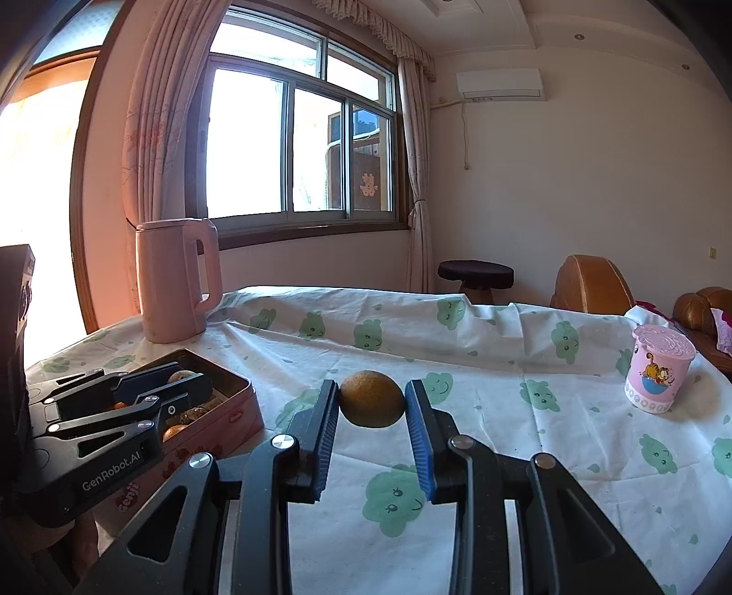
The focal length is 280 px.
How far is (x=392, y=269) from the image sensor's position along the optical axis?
2.260m

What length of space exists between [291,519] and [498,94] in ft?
9.144

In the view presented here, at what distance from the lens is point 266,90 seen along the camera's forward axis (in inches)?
44.96

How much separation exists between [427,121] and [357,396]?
8.648 feet

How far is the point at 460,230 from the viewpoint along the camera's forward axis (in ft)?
7.706

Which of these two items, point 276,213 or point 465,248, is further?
point 465,248

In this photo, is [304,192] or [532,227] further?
[532,227]

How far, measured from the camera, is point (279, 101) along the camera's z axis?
4.036 feet

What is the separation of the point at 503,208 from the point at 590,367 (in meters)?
2.196

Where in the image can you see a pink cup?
(659, 375)

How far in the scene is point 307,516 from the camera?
152 mm

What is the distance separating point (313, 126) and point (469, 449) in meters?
1.925

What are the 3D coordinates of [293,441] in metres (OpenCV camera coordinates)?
(-0.022, 0.037, 0.075)

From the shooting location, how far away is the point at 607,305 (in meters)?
0.847

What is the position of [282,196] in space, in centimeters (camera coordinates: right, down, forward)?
(-48.3, -66.4, 142.1)

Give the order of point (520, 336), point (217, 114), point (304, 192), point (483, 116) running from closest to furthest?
point (520, 336) < point (217, 114) < point (304, 192) < point (483, 116)

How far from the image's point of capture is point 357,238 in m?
1.881

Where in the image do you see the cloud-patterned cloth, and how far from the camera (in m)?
(503,380), 0.305 m

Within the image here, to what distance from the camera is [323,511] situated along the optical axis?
157mm
